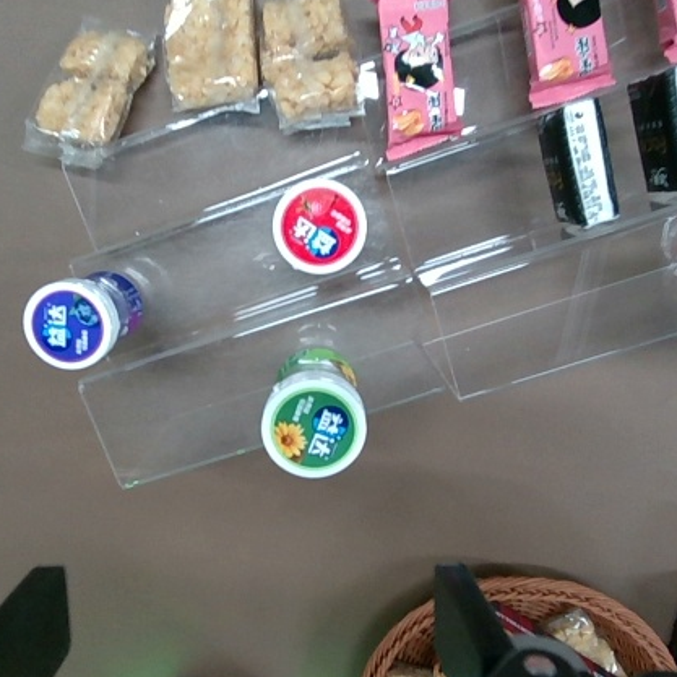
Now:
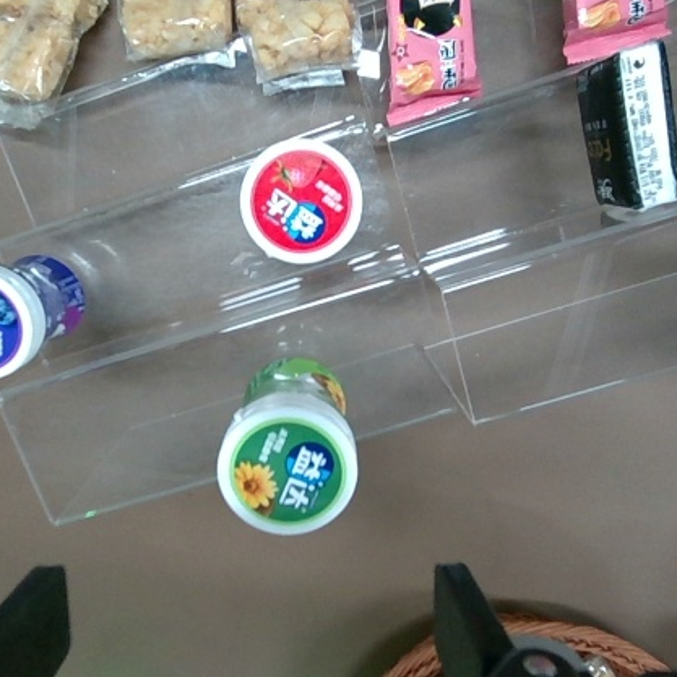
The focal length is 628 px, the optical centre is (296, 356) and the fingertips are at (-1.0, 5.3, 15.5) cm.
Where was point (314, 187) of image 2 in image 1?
[329, 215]
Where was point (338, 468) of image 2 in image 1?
[352, 426]
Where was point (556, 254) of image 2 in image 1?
[524, 261]
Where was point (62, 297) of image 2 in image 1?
[127, 305]
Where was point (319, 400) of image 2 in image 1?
[336, 377]
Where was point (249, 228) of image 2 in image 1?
[279, 247]
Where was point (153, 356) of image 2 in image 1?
[202, 349]
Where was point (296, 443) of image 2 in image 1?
[320, 406]
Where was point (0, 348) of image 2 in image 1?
[86, 344]
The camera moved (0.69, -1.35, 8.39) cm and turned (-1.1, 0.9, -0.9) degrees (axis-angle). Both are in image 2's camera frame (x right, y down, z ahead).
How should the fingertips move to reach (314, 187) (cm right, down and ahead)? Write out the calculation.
Match in image 1: (329, 215)
Lens distortion: small
Corrected for the turn = (329, 215) rotated by (1.1, -0.9, 0.9) degrees = (322, 203)
Parallax in y = 203 - 187 = 16 px
Pixels from centre = 203 - 356 = -153 px
Depth = (focal length * move down - pixels from centre * move ahead) / parallax = (628 * (-1.35) - (-153) * 8.39) / 16 = (-847.8 - (-1283.67)) / 16 = 435.87 / 16 = 27.2 cm
Right of the camera = (x - centre x) * depth / focal length = (314 - 296) * 27.2 / 628 = 0.8 cm
Down from the camera = (y - centre y) * depth / focal length = (187 - 356) * 27.2 / 628 = -7.3 cm
Offset = (right, down, depth) - fingertips = (0.8, -7.3, 27.2) - (-1.0, 5.3, 15.5) = (1.8, -12.6, 11.7) cm
Would the fingertips close on that exact spot? no
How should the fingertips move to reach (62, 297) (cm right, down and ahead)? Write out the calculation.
Match in image 1: (127, 305)
Lens distortion: small
Corrected for the turn = (127, 305) rotated by (1.1, -0.9, 0.9) degrees = (117, 290)
Parallax in x = 117 - 62 = 55 px
Pixels from centre = 117 - 296 = -179 px
Depth = (focal length * move right - pixels from centre * move ahead) / parallax = (628 * 0.69 - (-179) * 8.39) / 55 = (433.32 - (-1501.81)) / 55 = 1935.13 / 55 = 35.2 cm
Right of the camera = (x - centre x) * depth / focal length = (62 - 296) * 35.2 / 628 = -13.1 cm
Down from the camera = (y - centre y) * depth / focal length = (297 - 356) * 35.2 / 628 = -3.3 cm
Offset = (right, down, depth) - fingertips = (-13.1, -3.3, 35.2) - (-1.0, 5.3, 15.5) = (-12.1, -8.6, 19.7) cm
Would the fingertips close on that exact spot? no
